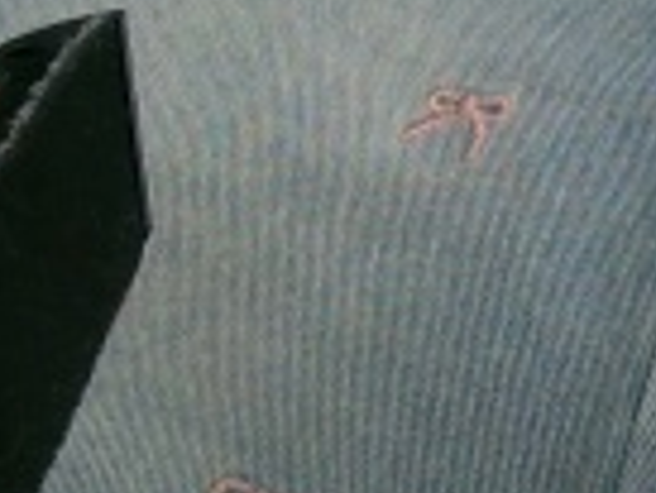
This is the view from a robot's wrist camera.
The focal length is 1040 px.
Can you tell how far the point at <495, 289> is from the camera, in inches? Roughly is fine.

7 inches.

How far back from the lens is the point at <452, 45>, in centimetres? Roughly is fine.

19 centimetres.

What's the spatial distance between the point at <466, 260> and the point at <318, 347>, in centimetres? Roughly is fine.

3 centimetres.

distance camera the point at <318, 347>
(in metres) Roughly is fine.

0.17 metres.

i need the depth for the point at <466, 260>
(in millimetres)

168 millimetres.

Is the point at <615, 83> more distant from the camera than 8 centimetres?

Yes.

